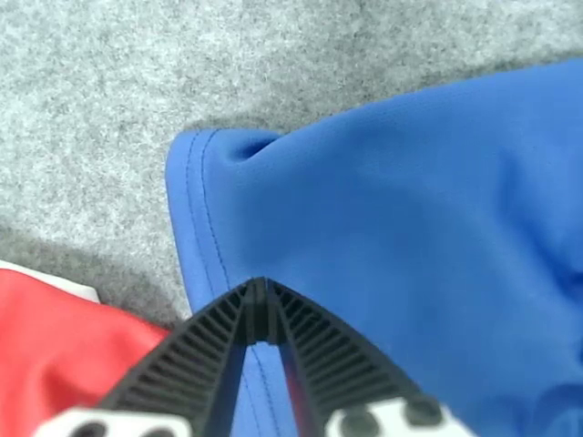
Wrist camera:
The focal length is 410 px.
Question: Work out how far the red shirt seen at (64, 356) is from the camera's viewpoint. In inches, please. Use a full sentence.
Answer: Looking through the camera, the red shirt seen at (64, 356) is about 5.4 inches away.

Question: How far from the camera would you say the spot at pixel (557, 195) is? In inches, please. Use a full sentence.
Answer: The range from the camera to the spot at pixel (557, 195) is 5.7 inches.

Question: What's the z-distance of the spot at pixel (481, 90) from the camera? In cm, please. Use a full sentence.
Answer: The spot at pixel (481, 90) sits 14.0 centimetres from the camera.

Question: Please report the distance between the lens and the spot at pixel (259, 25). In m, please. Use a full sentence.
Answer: From the viewpoint of this photo, the spot at pixel (259, 25) is 0.154 metres away.

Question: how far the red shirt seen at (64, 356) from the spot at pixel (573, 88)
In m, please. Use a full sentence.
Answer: A string stretched from the red shirt seen at (64, 356) to the spot at pixel (573, 88) would measure 0.194 metres.

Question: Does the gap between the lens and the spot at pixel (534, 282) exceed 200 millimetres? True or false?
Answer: False

